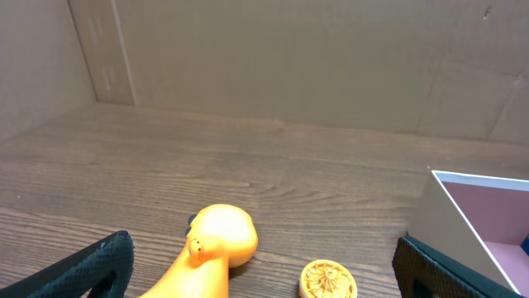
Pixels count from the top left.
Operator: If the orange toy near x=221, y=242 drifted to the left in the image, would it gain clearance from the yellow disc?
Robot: Yes.
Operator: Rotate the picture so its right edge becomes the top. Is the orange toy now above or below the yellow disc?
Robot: Below.
